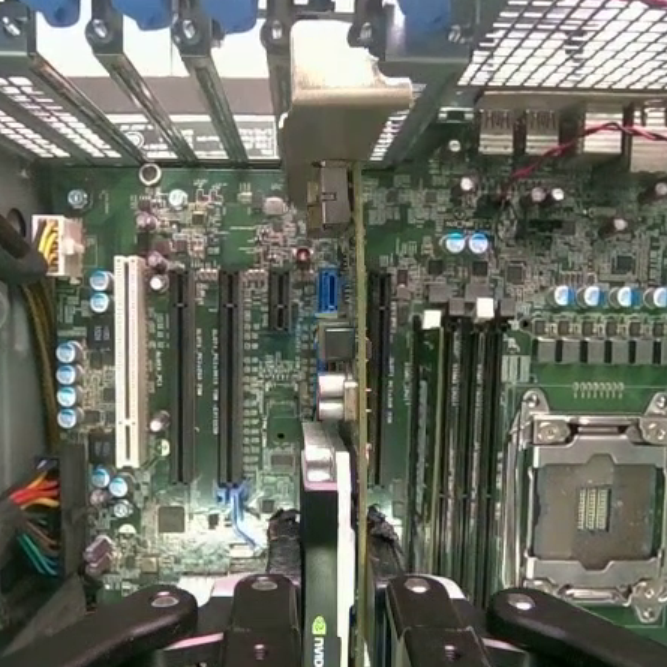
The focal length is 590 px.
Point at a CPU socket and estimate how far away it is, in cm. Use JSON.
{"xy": [598, 513], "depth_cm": 25.3}
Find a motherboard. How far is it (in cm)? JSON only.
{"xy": [573, 340], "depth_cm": 24.2}
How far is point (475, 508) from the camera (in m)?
0.253
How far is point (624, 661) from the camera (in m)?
0.082
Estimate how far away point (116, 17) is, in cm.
13.3
